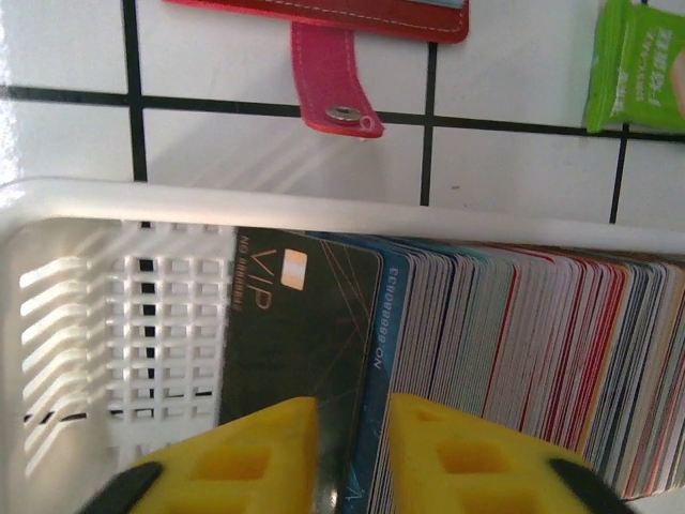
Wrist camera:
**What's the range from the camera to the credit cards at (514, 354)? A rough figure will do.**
approx. 0.12 metres

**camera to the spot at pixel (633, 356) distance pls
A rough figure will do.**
approx. 0.13 metres

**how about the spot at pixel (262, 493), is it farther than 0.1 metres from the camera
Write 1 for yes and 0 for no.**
0

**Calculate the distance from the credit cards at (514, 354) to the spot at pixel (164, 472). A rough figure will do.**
approx. 0.09 metres

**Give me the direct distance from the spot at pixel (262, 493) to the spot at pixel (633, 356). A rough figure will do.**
approx. 0.13 metres

